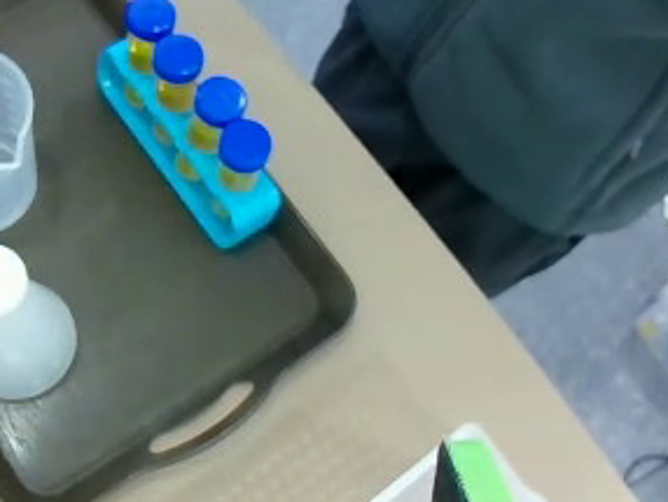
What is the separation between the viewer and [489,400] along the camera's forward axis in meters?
0.631

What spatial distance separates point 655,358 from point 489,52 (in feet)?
4.398

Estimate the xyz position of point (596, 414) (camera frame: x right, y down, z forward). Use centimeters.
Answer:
(55.4, 33.7, 169.8)

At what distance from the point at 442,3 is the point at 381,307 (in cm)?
24.3

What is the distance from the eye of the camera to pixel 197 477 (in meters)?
0.557

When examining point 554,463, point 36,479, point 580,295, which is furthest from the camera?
point 580,295

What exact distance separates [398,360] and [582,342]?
4.045 ft

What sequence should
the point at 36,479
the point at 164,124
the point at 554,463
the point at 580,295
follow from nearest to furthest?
the point at 36,479 < the point at 164,124 < the point at 554,463 < the point at 580,295

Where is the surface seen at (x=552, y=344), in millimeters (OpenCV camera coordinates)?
(458, 193, 1729)

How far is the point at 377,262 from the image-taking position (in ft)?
2.130

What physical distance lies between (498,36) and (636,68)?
0.108m

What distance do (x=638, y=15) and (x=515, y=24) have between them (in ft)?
0.326

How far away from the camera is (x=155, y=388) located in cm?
56.8

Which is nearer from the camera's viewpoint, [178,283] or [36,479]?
[36,479]

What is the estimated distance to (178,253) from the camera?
0.607 metres

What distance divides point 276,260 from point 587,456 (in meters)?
0.288

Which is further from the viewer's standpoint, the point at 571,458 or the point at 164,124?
the point at 571,458

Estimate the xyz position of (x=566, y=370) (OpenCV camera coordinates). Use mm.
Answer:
(487, 246, 1715)

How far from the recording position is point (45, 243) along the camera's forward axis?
583 millimetres

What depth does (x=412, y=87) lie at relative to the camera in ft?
2.368

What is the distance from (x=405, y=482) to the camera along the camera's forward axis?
57.6cm

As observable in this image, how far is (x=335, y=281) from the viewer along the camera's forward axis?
606 millimetres

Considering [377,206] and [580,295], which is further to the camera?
[580,295]
